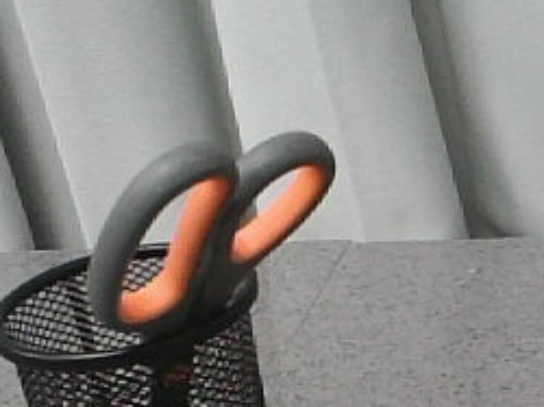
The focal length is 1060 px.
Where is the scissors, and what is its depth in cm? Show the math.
Position in the image: (216, 247)
Opposite edges: (110, 326), (270, 139)
Apparent size = √((270 - 110)² + (326 - 139)²) = 246 px
Physical size ≈ 7.2 cm
Distance = focal length × physical size / apparent size = 1060 × 7.2 / 246 = 31.0 cm
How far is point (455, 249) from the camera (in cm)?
60.6
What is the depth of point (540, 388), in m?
0.460
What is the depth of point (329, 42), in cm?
60.2
